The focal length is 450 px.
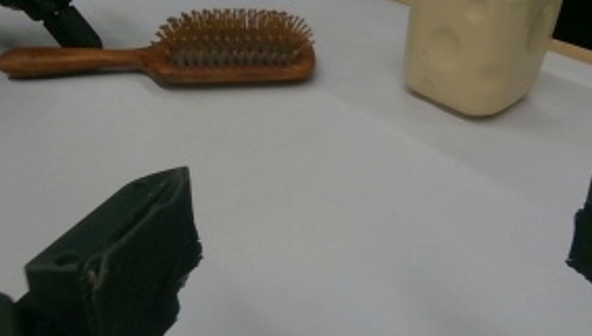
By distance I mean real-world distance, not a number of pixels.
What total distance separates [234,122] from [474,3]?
0.565ft

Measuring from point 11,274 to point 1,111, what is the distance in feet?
0.541

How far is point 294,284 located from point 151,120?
174 mm

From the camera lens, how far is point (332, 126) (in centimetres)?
31.0

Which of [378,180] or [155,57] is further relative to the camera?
[155,57]

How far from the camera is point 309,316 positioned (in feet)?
0.621

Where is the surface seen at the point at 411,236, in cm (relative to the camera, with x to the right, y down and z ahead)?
(5.8, 3.5, 22.3)

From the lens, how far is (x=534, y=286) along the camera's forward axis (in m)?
0.196

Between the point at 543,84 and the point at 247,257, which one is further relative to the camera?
the point at 543,84

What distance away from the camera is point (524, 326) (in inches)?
7.08

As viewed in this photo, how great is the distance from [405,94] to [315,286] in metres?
0.195

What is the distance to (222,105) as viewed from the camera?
1.098 ft

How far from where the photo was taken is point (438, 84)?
314 mm

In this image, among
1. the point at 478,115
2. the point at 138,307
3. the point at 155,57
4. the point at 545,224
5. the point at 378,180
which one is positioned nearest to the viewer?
the point at 138,307

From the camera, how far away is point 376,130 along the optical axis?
0.304 meters

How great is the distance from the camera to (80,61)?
36.7cm

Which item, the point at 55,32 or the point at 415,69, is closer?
the point at 415,69

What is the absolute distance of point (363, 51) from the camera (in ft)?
1.361

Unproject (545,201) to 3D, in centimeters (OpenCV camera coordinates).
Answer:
(14.0, 1.9, 24.2)

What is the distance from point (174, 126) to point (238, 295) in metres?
0.151

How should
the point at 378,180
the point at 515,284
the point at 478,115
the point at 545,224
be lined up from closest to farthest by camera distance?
the point at 515,284 → the point at 545,224 → the point at 378,180 → the point at 478,115

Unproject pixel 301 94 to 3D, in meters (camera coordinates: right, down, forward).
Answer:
(0.005, -0.055, 0.346)

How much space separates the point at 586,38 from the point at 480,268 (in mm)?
1722
